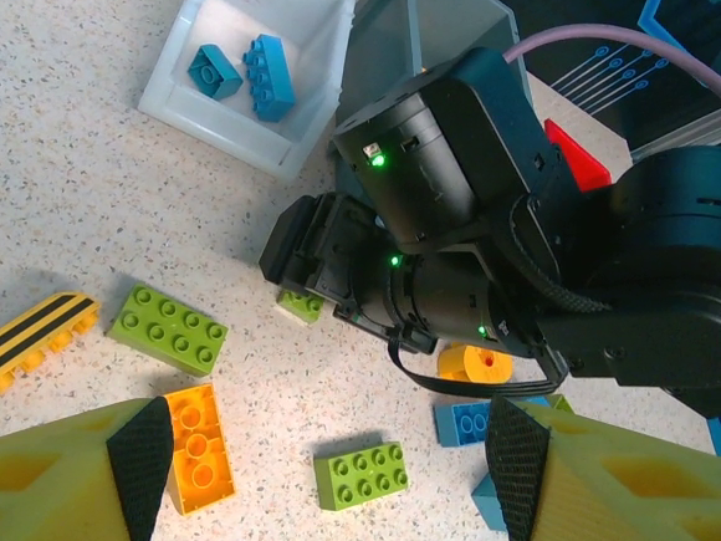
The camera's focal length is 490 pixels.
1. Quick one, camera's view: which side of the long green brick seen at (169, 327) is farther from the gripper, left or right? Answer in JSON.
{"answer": "left"}
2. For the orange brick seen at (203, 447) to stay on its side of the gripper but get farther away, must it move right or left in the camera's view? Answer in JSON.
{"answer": "left"}
